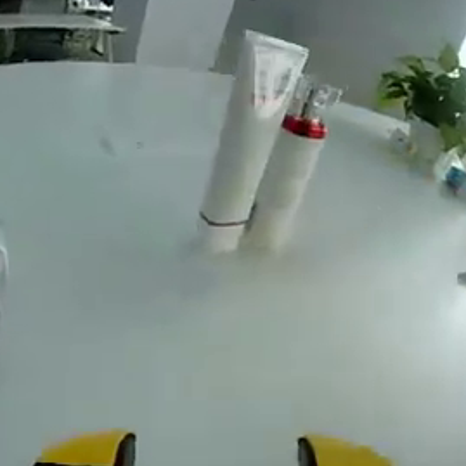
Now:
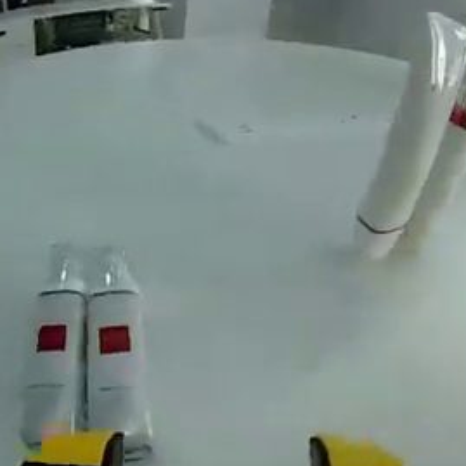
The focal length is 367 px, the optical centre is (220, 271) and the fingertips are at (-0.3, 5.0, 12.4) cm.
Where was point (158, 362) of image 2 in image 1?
[10, 306]
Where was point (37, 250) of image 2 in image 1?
out of view
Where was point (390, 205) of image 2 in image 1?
[227, 201]
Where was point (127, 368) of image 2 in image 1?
out of view
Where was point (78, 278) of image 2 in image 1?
out of view
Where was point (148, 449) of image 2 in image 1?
out of view
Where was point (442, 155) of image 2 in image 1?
[277, 158]
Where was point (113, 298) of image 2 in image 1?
out of view
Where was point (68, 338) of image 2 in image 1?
out of view
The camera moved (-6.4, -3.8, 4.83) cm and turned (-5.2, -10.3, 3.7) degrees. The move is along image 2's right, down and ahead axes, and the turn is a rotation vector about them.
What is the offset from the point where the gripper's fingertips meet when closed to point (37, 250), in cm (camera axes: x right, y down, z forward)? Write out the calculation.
Match in image 1: out of view, so can't triangulate
Depth by eye: about 24.3 cm
Right of the camera: about -13.3 cm
Down from the camera: about -1.5 cm
Offset = (right, down, depth) - fingertips = (-13.3, -1.5, 24.3) - (-0.3, 5.0, 12.4) = (-13.0, -6.5, 11.9) cm
Would the fingertips close on that exact spot? no
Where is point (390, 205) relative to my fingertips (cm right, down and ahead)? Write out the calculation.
Match in image 1: (227, 201)
Lens distortion: too large to triangulate
Depth by eye: about 22.2 cm
Right of the camera: about 11.3 cm
Down from the camera: about -4.4 cm
Offset = (right, down, depth) - fingertips = (11.3, -4.4, 22.2) - (-0.3, 5.0, 12.4) = (11.6, -9.4, 9.8) cm
Would the fingertips close on that exact spot? no
